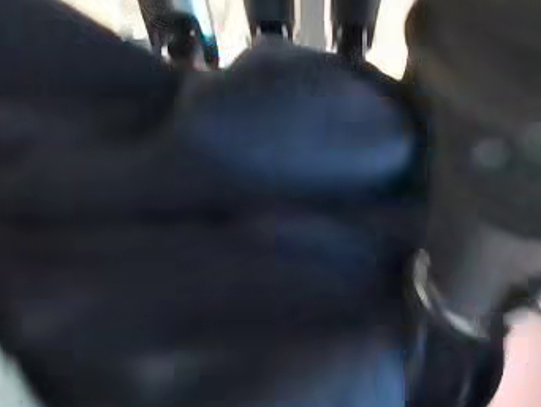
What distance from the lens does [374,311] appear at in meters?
0.096

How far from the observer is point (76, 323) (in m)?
0.092

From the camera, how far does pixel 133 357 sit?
0.090m

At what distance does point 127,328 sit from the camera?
0.092 m

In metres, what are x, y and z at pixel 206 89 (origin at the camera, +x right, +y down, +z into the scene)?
(-0.013, -0.023, 0.099)

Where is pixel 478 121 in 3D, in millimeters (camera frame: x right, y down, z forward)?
(27, -11, 64)

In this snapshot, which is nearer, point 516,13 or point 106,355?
point 516,13

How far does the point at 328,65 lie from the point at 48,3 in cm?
6.1

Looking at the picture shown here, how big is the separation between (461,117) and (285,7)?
0.233 feet

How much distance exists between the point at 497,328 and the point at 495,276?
0.018 metres

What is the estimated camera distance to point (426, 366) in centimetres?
11.3

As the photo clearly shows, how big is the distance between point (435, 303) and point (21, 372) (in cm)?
7.8

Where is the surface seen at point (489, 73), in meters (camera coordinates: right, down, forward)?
(0.026, -0.016, 0.059)

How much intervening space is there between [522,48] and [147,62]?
0.074m

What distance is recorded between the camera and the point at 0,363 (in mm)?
87

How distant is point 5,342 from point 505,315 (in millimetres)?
92

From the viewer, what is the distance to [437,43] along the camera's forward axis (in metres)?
0.061

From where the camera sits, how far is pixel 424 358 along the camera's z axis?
11.1cm

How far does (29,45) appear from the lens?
0.106 m

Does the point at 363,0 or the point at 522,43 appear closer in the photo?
the point at 522,43
